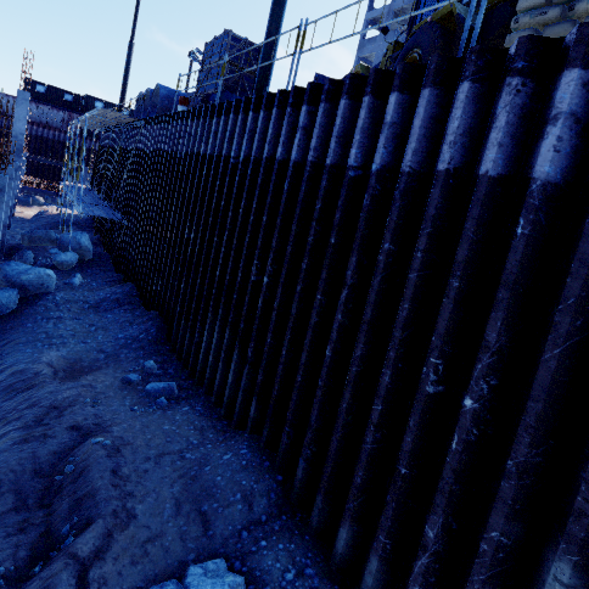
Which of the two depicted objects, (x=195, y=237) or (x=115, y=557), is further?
(x=195, y=237)

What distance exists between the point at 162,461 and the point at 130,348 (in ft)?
16.3

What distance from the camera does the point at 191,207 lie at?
1007 cm

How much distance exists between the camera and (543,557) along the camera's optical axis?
2.95 meters

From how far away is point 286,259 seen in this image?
6.12 meters

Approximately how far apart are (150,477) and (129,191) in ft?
46.0

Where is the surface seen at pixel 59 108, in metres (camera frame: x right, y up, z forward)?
(-27.31, 21.94, 46.86)

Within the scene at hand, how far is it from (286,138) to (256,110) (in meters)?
1.59

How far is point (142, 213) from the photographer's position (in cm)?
1469

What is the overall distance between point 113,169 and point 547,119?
71.8 ft

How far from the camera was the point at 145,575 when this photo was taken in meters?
4.56

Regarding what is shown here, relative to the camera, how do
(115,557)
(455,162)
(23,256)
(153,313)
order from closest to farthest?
(455,162) < (115,557) < (153,313) < (23,256)

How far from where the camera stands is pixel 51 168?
4645cm

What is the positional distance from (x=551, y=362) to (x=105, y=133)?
92.0 ft

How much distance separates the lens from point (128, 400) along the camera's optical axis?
7.97 meters

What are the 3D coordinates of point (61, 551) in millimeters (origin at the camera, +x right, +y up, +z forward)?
(-2585, -2864, 4906)

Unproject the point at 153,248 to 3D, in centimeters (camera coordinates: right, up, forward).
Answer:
(-443, 153, 1287)

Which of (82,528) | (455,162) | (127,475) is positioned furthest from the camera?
(127,475)

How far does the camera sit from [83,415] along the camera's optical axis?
7.40 meters

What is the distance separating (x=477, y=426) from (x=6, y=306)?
13368mm

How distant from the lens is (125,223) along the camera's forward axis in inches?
647

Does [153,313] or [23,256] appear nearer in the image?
[153,313]

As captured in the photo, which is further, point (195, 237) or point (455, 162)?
point (195, 237)
